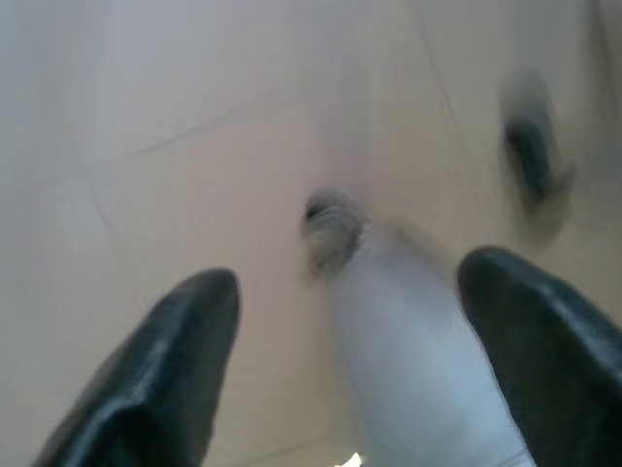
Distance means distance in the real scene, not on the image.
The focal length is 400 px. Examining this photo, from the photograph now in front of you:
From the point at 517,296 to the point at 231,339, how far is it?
67 mm

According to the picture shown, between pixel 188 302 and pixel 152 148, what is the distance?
2.004 ft

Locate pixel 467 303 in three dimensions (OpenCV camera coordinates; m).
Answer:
(0.039, 0.017, 0.100)

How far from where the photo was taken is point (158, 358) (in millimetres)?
63

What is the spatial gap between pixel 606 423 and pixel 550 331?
0.015 m

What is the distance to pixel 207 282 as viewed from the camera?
85mm

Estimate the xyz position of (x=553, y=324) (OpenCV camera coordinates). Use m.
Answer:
(0.041, 0.015, 0.068)

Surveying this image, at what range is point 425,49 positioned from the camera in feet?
2.034

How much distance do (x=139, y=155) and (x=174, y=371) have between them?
2.071ft

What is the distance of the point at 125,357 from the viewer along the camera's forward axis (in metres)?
0.063

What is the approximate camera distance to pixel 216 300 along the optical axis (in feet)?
0.277

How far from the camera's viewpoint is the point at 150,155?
621 millimetres

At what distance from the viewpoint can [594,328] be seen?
0.209 feet

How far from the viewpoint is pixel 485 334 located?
0.093 metres

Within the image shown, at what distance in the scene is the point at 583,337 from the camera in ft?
0.207

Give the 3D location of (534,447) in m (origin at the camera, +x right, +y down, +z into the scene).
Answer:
(0.042, 0.041, 0.077)
